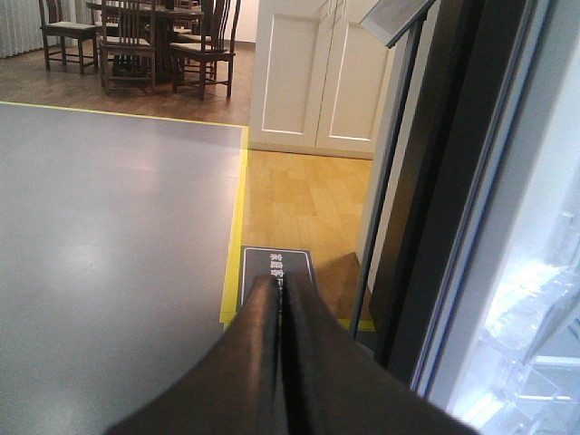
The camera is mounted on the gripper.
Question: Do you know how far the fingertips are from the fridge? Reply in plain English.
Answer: About 42.7 centimeters from the fridge.

